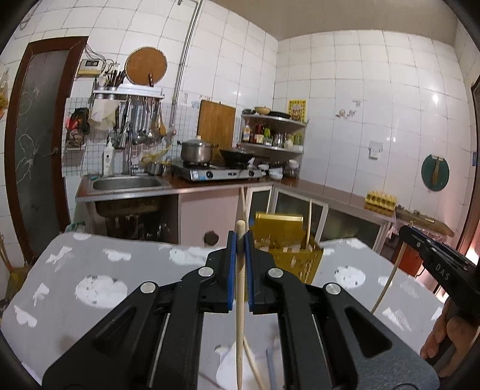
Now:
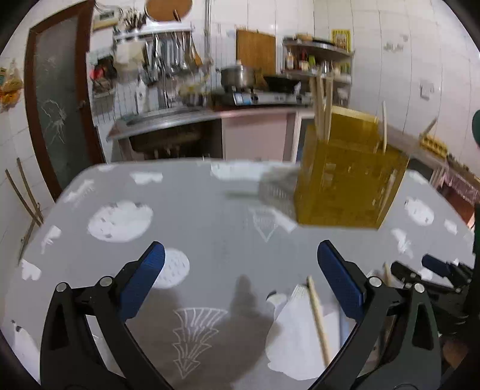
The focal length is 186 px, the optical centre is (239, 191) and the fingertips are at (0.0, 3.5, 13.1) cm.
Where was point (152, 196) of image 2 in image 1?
[125, 272]
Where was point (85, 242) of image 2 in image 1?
[75, 304]
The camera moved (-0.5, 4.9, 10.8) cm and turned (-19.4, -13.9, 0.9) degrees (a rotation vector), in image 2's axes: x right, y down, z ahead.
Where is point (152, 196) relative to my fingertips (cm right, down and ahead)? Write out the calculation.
In image 1: (125, 272)
Lens distortion: too large to triangulate
Depth by eye ≈ 30.4 cm
Right of the camera ≈ -15.4 cm
Down from the camera ≈ 0.9 cm
Offset = (right, down, depth) - fingertips = (-15.4, 0.9, 30.4) - (0.0, 3.5, 13.1) = (-15.4, -2.6, 17.3) cm
Is that point where the fingertips would close? no
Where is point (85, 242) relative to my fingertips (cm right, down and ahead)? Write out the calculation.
In image 1: (75, 304)
Lens distortion: too large to triangulate
Depth by eye ≈ 20.1 cm
Right of the camera ≈ -23.4 cm
Down from the camera ≈ 7.8 cm
Offset = (right, down, depth) - fingertips = (-23.4, 7.8, 20.1) - (0.0, 3.5, 13.1) = (-23.4, 4.3, 7.0) cm
Is that point where the fingertips would close? no
